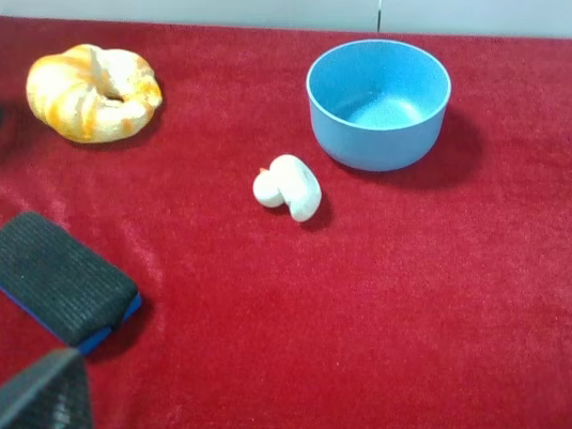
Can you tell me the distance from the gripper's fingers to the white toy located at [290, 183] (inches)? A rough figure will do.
14 inches
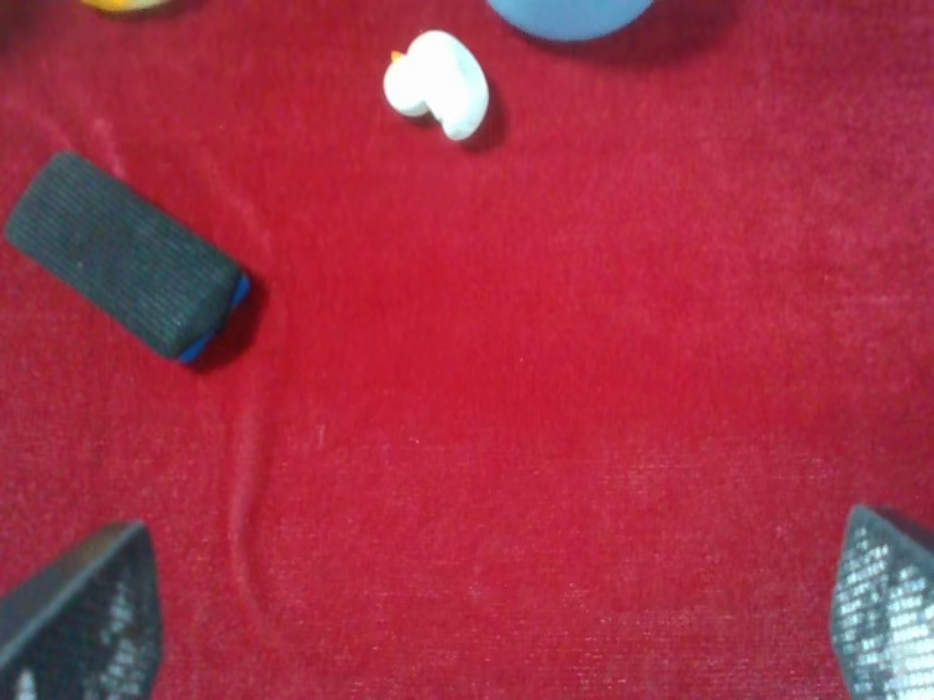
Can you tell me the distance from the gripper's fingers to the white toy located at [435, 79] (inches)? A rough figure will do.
14 inches
